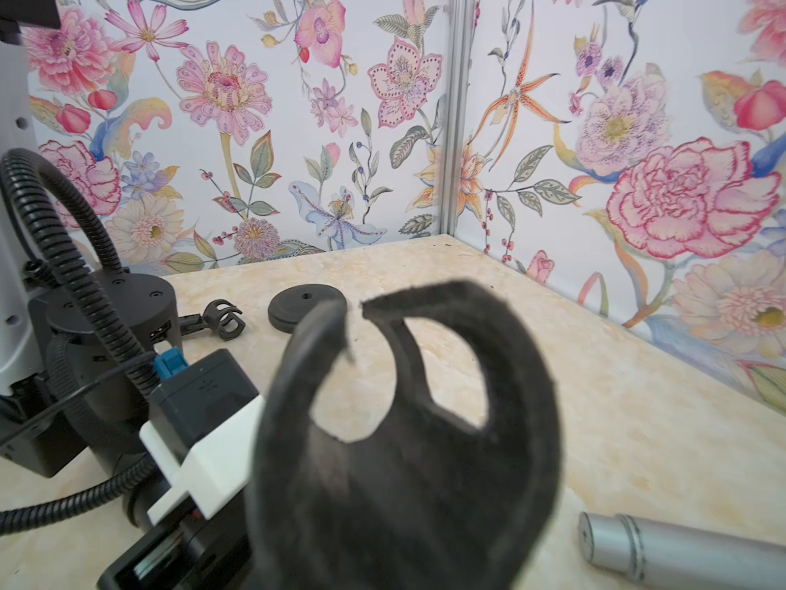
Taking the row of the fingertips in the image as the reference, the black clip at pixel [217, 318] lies above it.
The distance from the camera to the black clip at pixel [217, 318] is 43 centimeters.
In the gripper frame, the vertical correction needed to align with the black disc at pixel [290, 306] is 15 centimeters down.
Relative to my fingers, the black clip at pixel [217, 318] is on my left.
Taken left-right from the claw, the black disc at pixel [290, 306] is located 12 centimeters left.
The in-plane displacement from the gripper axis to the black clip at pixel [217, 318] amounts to 20 centimeters left and 14 centimeters down.
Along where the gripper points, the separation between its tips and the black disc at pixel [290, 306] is 34 centimeters.
